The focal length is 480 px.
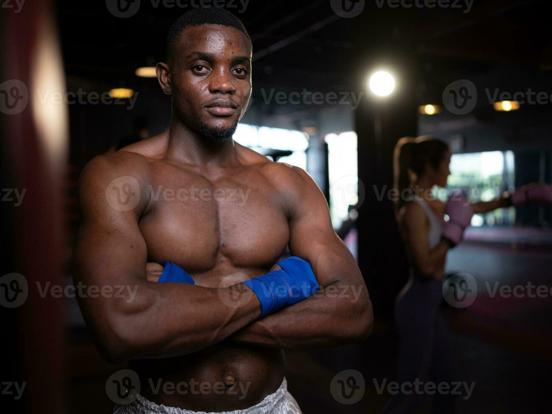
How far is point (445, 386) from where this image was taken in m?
2.45

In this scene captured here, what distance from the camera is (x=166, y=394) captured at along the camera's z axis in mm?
1253

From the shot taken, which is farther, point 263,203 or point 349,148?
point 349,148

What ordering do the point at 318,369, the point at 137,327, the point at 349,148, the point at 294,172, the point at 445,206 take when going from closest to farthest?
the point at 137,327
the point at 294,172
the point at 445,206
the point at 318,369
the point at 349,148

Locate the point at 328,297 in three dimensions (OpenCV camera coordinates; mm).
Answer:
(134, 231, 1236)

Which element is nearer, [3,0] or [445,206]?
[3,0]

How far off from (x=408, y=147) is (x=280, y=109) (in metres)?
11.7

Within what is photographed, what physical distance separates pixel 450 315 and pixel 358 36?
3.51 m

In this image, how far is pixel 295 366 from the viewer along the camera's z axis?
4.18m

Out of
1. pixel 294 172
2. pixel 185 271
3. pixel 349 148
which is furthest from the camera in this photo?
pixel 349 148

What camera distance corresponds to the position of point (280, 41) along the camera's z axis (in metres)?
7.35

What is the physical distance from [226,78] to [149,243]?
47 cm

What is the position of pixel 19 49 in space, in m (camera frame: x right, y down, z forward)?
(-0.58, -0.36, 1.08)

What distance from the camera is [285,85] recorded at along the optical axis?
10883 mm

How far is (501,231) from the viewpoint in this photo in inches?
606

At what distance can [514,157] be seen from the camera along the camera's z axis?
1414 cm

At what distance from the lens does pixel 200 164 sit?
4.54 ft

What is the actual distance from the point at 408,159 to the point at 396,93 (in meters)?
2.74

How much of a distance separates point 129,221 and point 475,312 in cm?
580

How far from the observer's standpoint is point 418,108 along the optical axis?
19.4 ft

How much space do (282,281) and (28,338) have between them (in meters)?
0.61

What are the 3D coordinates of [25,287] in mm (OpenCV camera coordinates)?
(-567, 183, 1081)

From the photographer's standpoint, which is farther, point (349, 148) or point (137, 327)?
point (349, 148)
